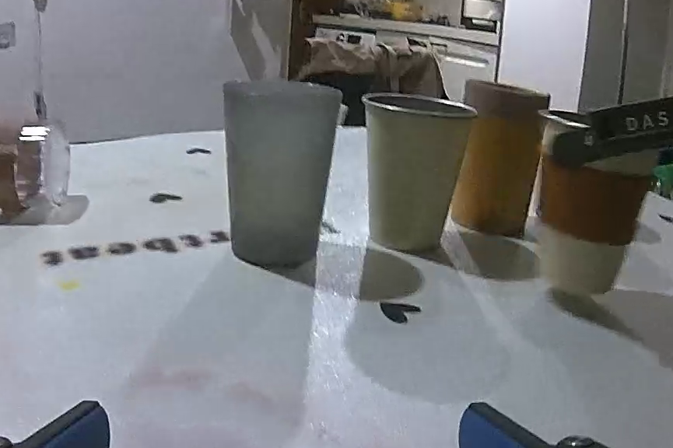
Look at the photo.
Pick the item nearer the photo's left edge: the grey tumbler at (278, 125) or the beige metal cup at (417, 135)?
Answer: The grey tumbler
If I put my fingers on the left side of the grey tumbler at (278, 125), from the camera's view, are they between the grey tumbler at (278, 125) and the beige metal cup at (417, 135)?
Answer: No
